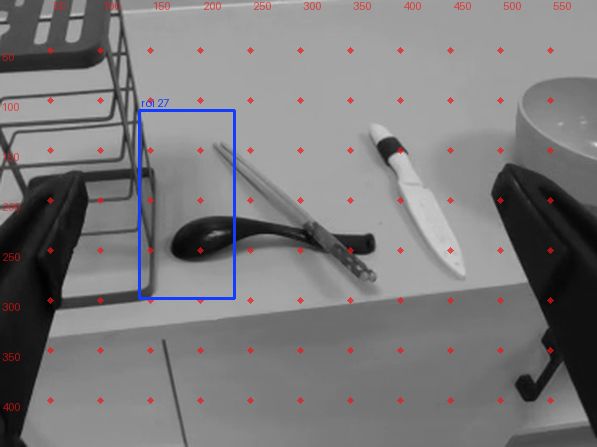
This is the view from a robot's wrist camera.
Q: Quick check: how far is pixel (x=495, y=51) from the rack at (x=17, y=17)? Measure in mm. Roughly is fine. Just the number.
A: 629
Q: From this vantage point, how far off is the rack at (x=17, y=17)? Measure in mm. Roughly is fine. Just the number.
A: 268
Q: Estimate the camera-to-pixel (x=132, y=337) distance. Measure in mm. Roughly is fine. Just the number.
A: 378
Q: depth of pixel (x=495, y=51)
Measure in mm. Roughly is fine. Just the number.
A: 732
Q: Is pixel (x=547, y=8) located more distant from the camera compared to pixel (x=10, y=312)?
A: yes
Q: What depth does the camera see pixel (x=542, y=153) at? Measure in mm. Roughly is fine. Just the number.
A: 462
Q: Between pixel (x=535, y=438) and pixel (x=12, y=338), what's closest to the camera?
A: pixel (x=12, y=338)
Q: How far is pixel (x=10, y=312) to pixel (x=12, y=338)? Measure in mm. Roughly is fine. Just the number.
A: 4
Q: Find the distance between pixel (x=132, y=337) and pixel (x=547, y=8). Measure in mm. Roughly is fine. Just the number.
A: 806
